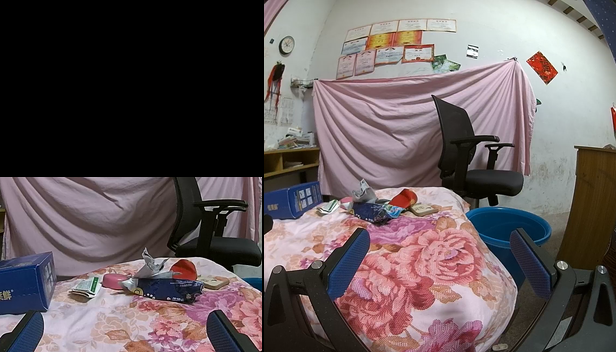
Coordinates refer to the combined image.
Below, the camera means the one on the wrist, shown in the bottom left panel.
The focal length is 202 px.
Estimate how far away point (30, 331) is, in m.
0.093
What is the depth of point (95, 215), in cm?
121.7
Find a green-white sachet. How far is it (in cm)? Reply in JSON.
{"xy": [87, 287], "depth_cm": 38.5}
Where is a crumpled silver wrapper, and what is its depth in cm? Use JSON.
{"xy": [151, 264], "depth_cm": 34.4}
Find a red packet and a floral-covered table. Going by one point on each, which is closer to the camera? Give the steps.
Red packet: pixel (184, 266), depth: about 44.5 cm
Floral-covered table: pixel (122, 349), depth: about 22.6 cm
Comparison: 22.6 < 44.5
Closer to the camera: floral-covered table
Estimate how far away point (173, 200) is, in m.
1.231
